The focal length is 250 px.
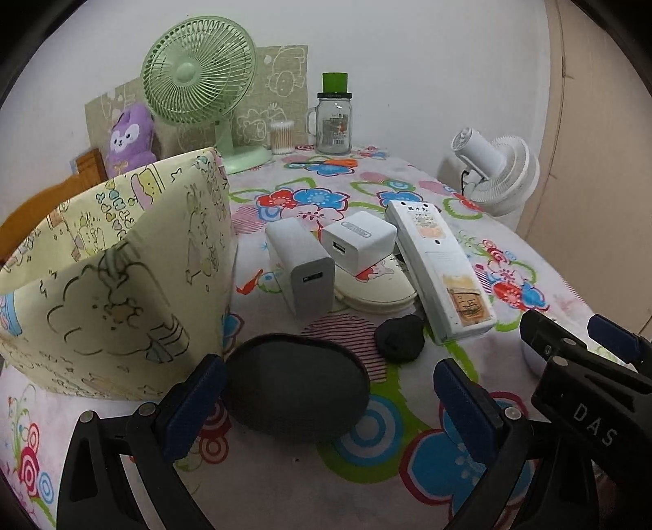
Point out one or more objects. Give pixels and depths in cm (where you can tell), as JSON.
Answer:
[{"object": "cotton-swab tub", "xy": [282, 137], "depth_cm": 48.0}, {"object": "dark oval case", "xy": [296, 387], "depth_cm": 11.2}, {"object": "white charger cube", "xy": [359, 241], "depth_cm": 17.0}, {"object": "grey-white power bank", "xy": [302, 269], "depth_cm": 13.6}, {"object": "yellow fabric basket", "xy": [114, 281], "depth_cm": 5.7}, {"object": "purple plush", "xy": [131, 139]}]

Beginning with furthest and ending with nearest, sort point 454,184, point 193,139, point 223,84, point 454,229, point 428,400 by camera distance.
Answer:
point 454,184 > point 193,139 > point 223,84 > point 454,229 > point 428,400

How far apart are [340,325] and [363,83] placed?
0.652 metres

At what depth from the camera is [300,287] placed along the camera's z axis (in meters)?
0.144

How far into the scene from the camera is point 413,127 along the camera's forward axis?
0.609m

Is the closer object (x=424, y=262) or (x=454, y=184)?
(x=424, y=262)

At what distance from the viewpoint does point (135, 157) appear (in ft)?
1.204

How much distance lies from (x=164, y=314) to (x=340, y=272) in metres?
0.131

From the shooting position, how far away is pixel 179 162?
0.159m

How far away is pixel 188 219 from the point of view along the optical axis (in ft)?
0.338

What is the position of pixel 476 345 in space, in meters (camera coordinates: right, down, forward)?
(0.099, 0.040, 0.143)

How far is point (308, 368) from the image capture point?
0.119m

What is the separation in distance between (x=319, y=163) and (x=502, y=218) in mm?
1007

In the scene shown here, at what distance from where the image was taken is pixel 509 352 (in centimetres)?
13.6

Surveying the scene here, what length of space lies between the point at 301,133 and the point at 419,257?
21.84 inches

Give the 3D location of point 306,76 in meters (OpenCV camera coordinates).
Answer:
(-0.053, -0.507, 0.453)

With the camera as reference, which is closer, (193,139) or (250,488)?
(250,488)

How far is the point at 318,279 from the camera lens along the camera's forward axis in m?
0.146
